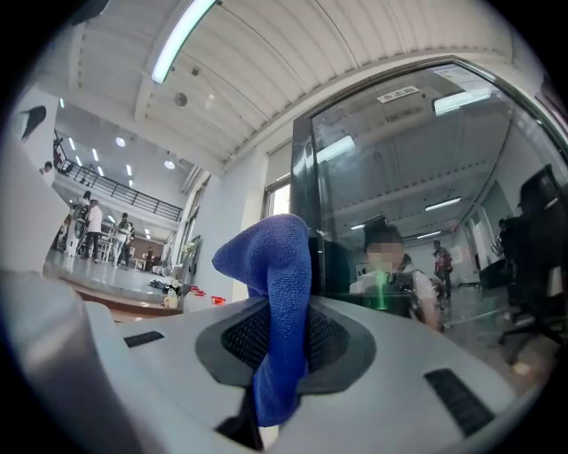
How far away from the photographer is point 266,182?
181.5cm

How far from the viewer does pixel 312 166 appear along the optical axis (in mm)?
162

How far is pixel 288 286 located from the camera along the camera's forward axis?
80 millimetres

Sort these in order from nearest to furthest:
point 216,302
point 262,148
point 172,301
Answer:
point 216,302 < point 172,301 < point 262,148

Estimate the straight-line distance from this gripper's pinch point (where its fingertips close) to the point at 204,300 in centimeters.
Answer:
164.5

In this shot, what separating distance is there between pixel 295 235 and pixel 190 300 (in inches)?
74.87

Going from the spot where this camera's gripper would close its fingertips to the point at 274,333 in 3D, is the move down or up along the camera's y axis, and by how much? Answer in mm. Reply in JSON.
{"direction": "down", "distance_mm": 22}

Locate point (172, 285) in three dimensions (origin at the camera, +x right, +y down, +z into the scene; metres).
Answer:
(-1.880, 0.929, 1.677)

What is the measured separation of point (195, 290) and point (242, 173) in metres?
1.779

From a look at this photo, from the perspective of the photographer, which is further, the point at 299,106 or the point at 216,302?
the point at 299,106

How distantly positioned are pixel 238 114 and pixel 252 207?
154.0cm

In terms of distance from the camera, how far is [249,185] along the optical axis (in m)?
1.632

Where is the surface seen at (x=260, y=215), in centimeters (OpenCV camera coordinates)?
(-34.9, -16.4, 165.8)

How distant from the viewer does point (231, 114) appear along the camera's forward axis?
1.612 m

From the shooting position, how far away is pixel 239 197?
1.697 metres

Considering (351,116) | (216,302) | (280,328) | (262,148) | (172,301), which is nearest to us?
(280,328)

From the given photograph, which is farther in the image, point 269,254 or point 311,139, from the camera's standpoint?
point 311,139

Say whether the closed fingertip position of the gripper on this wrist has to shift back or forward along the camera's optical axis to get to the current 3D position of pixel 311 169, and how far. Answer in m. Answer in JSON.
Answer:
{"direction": "forward", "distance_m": 0.056}

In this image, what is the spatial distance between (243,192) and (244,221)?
43.8 cm

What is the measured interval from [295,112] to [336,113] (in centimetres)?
190.4

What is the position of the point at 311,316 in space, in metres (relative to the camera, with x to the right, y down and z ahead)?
(0.016, 0.061, 0.083)

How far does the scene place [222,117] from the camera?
1633 mm

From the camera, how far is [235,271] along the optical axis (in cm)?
10.0

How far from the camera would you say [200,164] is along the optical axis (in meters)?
2.198

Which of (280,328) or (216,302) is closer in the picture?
(280,328)

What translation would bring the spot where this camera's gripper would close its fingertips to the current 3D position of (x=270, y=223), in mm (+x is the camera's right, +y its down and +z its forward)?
(-6, -57, -13)

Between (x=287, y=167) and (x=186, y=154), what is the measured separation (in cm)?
201.6
